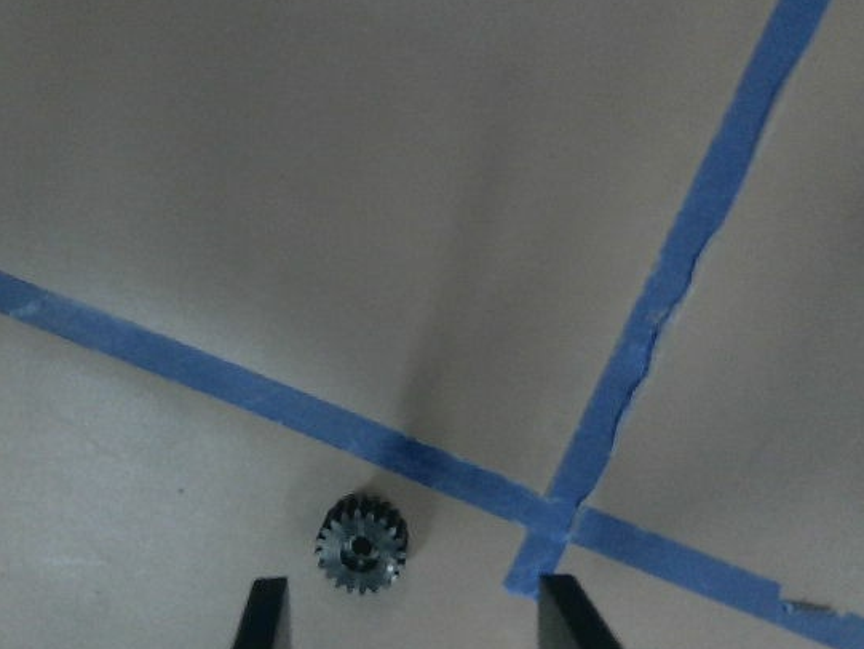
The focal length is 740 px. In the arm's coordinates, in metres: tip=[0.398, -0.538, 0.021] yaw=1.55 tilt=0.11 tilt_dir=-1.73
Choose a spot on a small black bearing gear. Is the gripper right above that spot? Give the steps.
Small black bearing gear: pixel (358, 545)
Spot straight below the gripper: (416, 569)
Gap right in the picture ≈ -0.013 m
Gap up in the picture ≈ 0.008 m
Picture right, in the arm's axes = (cos(yaw), sin(yaw)) = (cos(1.55), sin(1.55)) = (0.021, 1.000)
Picture up, in the arm's axes = (-sin(yaw), cos(yaw)) = (-1.000, 0.021)
Move = gap right · picture right + gap up · picture up = -0.013 · (0.021, 1.000) + 0.008 · (-1.000, 0.021) = (-0.008, -0.013) m
Goal = tip + move = (0.398, -0.538) + (-0.008, -0.013) = (0.390, -0.551) m
Distance to move = √((-0.008)² + (-0.013)²) = 0.015 m
Lined up (within 0.02 m)? 0.015 < 0.02, so yes
